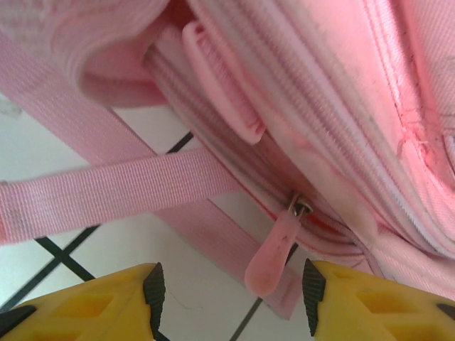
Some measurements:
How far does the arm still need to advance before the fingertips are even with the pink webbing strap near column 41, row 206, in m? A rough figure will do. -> about 0.04 meters
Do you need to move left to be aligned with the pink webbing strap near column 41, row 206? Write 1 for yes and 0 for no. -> 1
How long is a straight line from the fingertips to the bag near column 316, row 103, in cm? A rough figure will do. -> about 6 centimeters
